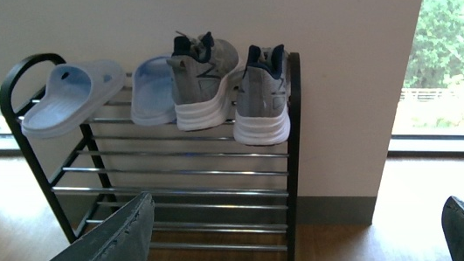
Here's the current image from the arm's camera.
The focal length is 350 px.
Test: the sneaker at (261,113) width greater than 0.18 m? no
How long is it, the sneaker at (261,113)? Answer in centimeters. Roughly 14.6 cm at its longest.
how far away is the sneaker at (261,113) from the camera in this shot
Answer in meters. 0.485 m or so.
